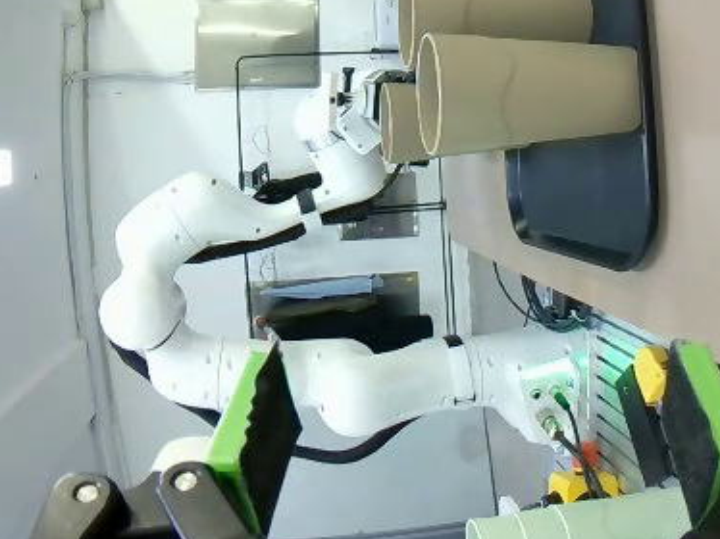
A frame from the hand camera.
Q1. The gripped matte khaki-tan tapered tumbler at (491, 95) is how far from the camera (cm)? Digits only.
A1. 45.7

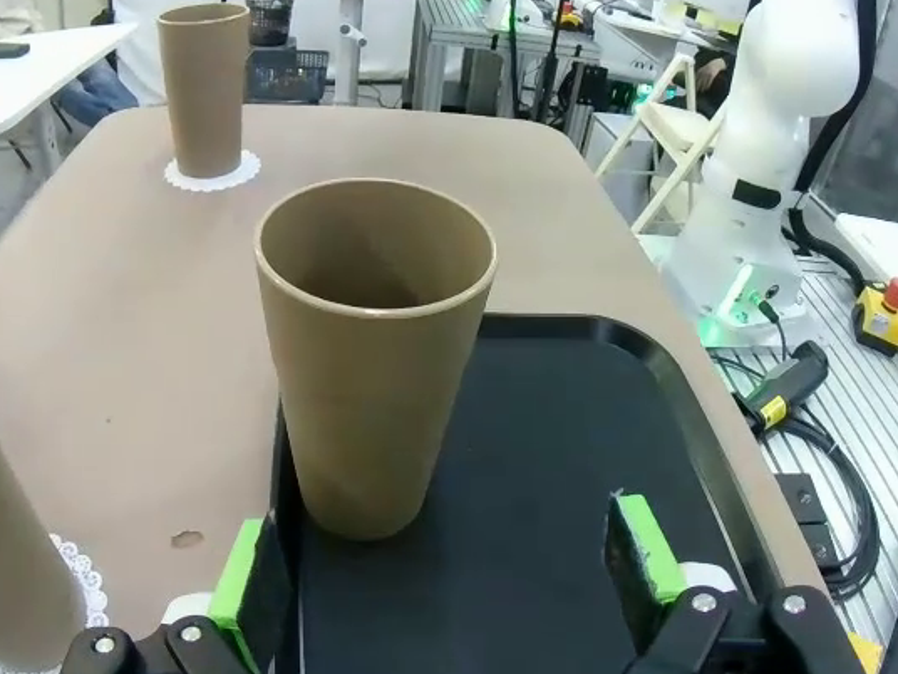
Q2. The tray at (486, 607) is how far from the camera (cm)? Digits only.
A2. 26.9

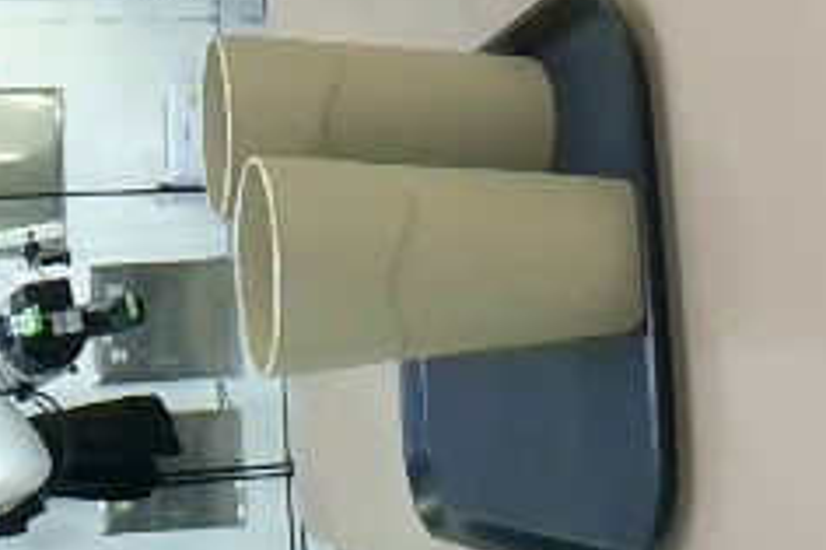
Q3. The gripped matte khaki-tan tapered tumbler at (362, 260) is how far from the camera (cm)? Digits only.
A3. 45.6

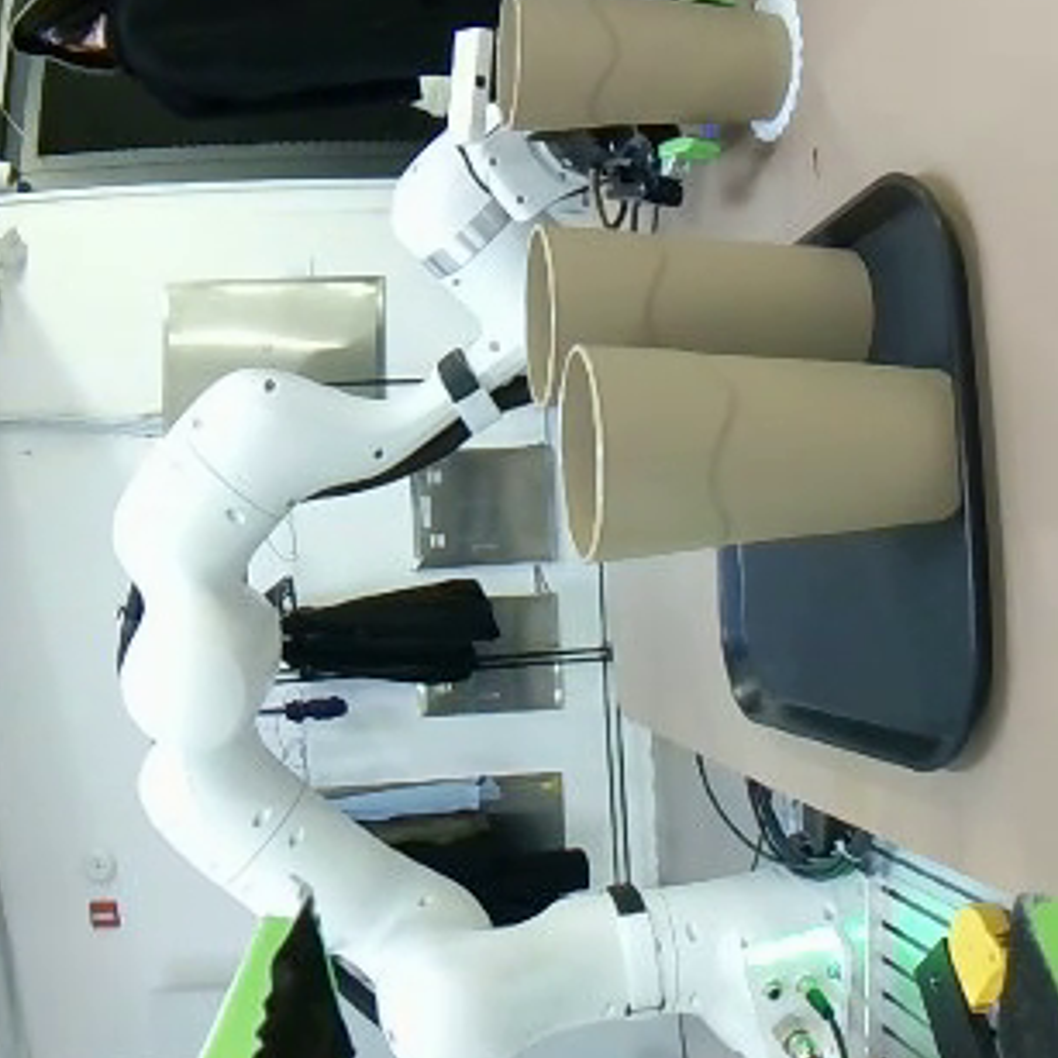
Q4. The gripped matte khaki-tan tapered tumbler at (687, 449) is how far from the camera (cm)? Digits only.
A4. 45.6

